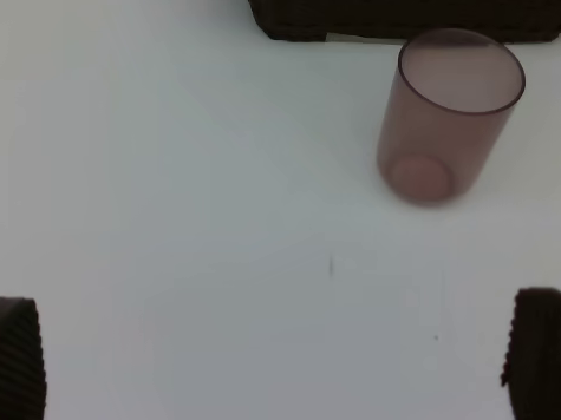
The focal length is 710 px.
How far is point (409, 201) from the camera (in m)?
0.45
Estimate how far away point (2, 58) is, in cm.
51.1
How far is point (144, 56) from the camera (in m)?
0.52
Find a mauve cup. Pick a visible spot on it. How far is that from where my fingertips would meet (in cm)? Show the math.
Where the fingertips would meet: at (275, 315), depth: about 12.4 cm
Mauve cup: at (457, 89), depth: about 42.4 cm
Forward = object depth - fingertip depth = 42.4 - 12.4 = 30.0 cm
Right of the fingertips: about 11.6 cm
Down from the fingertips: about -6.1 cm
Distance = sqrt(forward^2 + right^2 + down^2) = sqrt(30.0^2 + 11.6^2 + (-6.1)^2) = 32.7 cm
